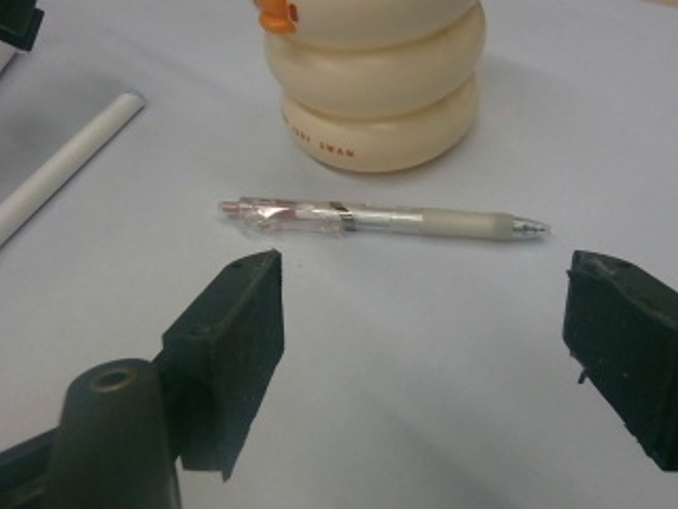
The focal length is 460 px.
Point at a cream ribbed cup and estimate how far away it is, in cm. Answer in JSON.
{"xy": [380, 85], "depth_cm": 18.1}
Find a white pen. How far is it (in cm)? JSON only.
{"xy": [34, 189], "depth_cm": 23.1}
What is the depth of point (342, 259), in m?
0.20
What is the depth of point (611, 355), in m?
0.09
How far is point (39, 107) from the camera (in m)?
0.29
